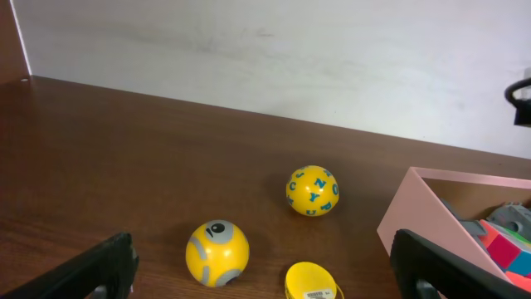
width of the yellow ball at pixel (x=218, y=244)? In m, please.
Roughly 0.055 metres
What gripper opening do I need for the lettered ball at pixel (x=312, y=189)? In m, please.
Roughly 0.063 metres
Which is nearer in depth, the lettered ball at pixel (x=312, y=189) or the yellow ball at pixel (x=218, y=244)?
The yellow ball
